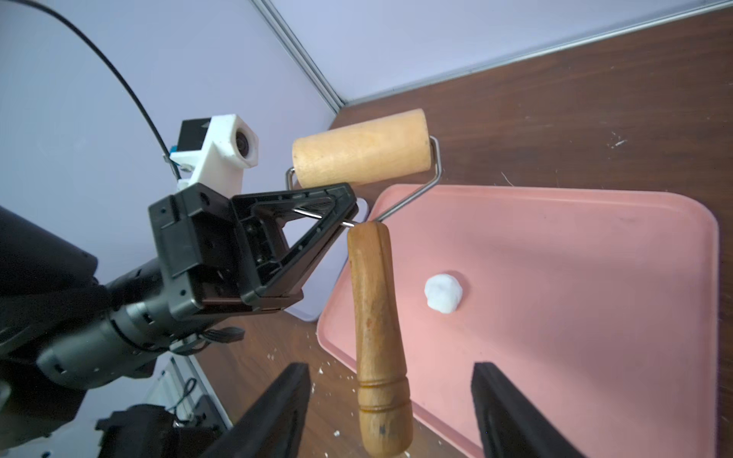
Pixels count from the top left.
Q1. If the gripper traveled in a straight line from the camera to each object, which trip would be shorter, the roller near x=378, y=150 or the white dough? Answer in JSON.
A1. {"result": "the roller"}

Q2. Treated as a south-up map, would the roller lie to the north of the white dough? Answer in JSON.
A2. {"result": "no"}

Q3. If the arm drove the camera straight at either of the white dough or the roller at the same speed, which would leave less time to stop before impact? Answer in JSON.
A3. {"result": "the roller"}

Q4. If each object's y is its pixel distance from the top edge of the image, which is farther from zero, the roller or the white dough? Answer in JSON.
A4. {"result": "the white dough"}

